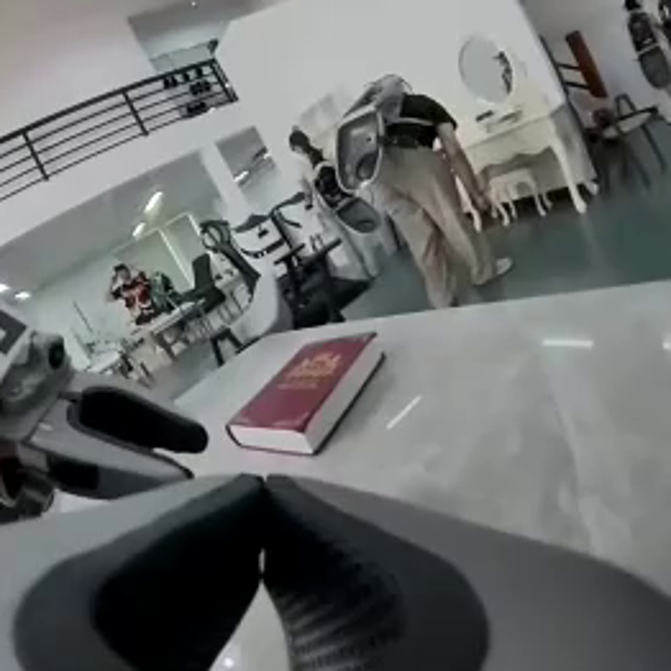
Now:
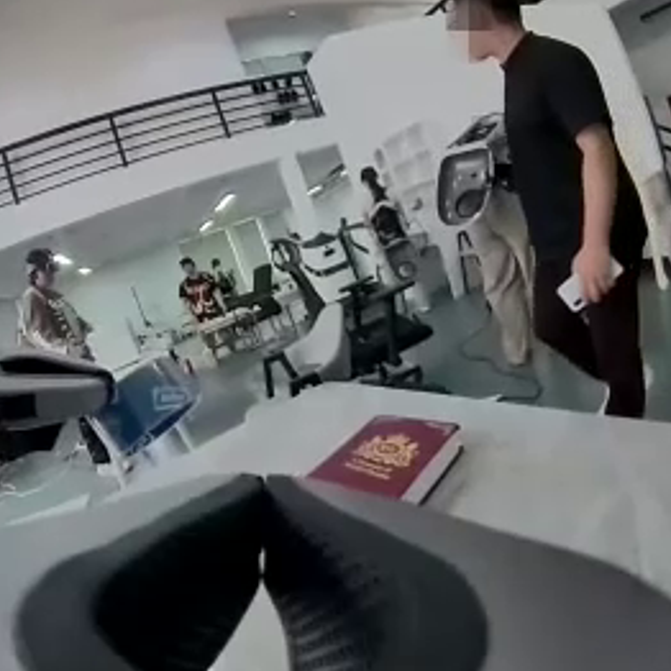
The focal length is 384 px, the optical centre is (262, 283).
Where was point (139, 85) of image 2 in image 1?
[48, 96]
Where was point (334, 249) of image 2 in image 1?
[267, 229]
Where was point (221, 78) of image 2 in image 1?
[130, 77]
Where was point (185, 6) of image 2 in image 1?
[84, 10]
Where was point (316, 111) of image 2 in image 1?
[230, 97]
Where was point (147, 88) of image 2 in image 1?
[56, 98]
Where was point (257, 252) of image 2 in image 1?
[192, 245]
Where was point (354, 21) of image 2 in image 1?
[256, 4]
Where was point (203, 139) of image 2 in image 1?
[121, 141]
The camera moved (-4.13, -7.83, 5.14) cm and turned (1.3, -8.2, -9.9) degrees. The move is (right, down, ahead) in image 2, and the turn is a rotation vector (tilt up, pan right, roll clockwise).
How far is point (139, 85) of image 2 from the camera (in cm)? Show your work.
Match in image 1: (48, 96)
Lens distortion: too large to triangulate
Estimated depth ≈ 508.6 cm
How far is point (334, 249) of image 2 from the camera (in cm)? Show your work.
Match in image 1: (267, 229)
Lens distortion: small
Corrected for the turn = (267, 229) rotated by (-1.3, 8.2, 9.9) degrees = (331, 244)
Parallax in y = 244 − 249 = -5 px, too small to triangulate
Estimated depth ≈ 503.1 cm
